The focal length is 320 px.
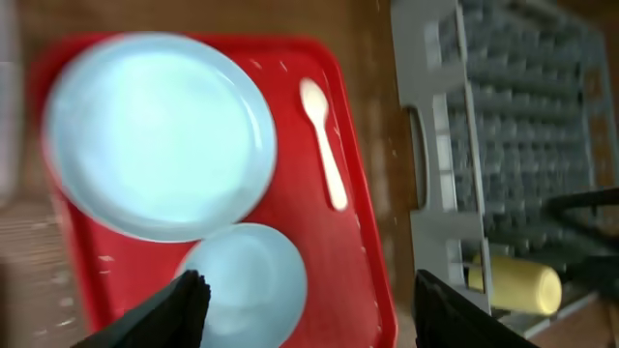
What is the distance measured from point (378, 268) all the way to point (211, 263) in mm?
207

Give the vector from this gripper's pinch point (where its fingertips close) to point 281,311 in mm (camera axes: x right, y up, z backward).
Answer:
(-27, -107, -227)

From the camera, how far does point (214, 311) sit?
299mm

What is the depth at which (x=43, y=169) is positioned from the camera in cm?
24.8

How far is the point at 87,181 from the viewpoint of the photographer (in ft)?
0.82

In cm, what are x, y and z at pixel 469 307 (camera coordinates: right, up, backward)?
(3.5, -2.9, -6.8)

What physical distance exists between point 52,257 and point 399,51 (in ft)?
1.52

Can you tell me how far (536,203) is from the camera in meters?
0.57

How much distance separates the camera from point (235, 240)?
307mm

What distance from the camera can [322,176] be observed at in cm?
37.3

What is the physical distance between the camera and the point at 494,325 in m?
0.06

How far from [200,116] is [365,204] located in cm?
21.6

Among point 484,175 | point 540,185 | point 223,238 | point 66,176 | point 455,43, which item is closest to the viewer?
point 66,176

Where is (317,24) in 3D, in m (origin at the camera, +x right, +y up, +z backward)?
(0.010, 0.189, -0.392)

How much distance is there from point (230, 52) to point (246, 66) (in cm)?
2.0

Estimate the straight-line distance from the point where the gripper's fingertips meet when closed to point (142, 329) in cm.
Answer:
4.6

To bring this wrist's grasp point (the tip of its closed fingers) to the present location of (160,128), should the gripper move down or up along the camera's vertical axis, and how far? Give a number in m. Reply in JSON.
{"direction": "up", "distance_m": 0.077}

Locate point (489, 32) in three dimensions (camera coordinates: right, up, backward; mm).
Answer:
(287, 227, -494)

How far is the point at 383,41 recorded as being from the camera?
17.63 inches

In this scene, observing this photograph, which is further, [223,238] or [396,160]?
[396,160]

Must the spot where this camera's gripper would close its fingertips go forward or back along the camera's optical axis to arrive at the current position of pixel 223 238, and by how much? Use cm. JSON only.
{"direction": "forward", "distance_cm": 20.3}

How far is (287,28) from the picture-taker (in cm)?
37.0

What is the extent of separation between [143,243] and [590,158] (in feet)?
2.72

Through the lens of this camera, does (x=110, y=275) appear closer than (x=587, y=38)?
Yes

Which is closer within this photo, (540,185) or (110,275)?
(110,275)

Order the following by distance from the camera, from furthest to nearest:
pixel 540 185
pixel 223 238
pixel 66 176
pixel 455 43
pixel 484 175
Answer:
pixel 540 185 > pixel 484 175 > pixel 455 43 > pixel 223 238 > pixel 66 176

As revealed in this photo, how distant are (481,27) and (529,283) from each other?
376 mm
